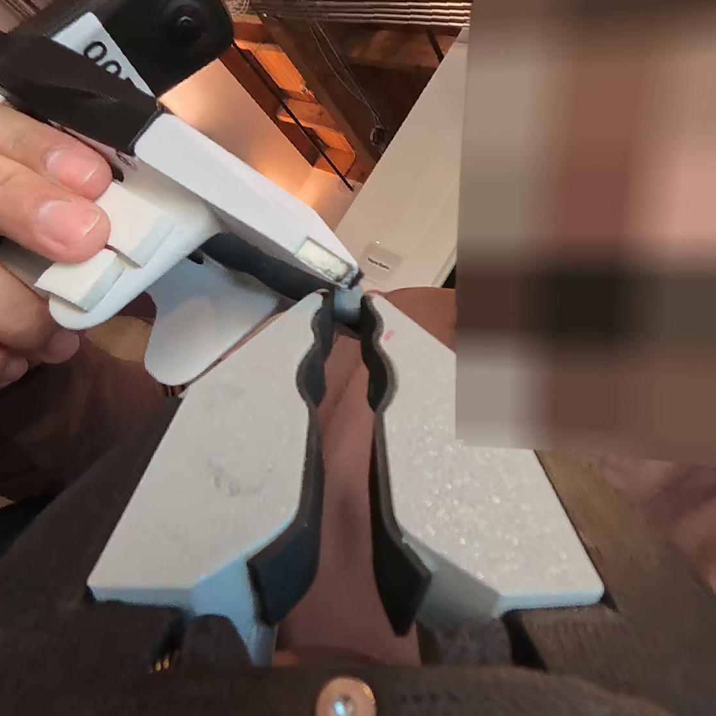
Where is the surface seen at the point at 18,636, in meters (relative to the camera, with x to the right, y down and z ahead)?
(-0.039, 0.032, 0.059)

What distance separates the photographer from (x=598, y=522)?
0.242 feet

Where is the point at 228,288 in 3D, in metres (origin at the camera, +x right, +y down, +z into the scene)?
(-0.044, -0.023, 0.173)

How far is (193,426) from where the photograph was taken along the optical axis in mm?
88

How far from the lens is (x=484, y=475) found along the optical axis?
0.081 m

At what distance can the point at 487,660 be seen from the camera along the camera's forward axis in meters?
0.058

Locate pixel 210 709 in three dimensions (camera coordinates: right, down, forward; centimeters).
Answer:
(-1.4, 3.4, 5.0)

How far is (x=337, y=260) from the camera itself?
0.129 m

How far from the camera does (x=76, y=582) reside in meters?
0.065

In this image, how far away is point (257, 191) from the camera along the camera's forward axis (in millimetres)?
127

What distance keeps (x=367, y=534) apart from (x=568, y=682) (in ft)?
0.853

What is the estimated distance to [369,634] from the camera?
282 millimetres

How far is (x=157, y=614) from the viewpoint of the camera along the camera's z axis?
0.062 meters
